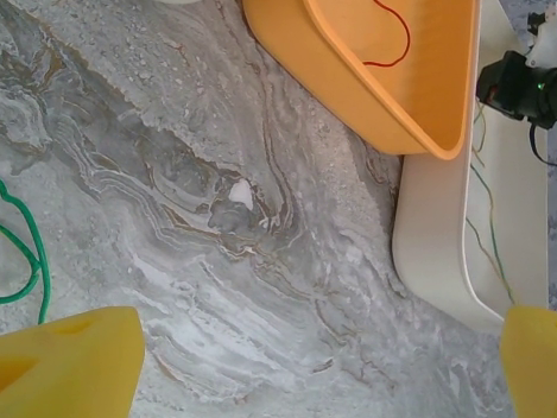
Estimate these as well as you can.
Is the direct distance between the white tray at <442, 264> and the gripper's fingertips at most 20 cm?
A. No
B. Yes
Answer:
A
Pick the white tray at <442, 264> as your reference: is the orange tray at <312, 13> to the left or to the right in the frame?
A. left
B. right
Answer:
A
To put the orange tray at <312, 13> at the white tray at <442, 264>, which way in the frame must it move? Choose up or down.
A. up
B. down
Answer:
B
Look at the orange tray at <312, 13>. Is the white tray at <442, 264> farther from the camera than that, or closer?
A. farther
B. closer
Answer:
A
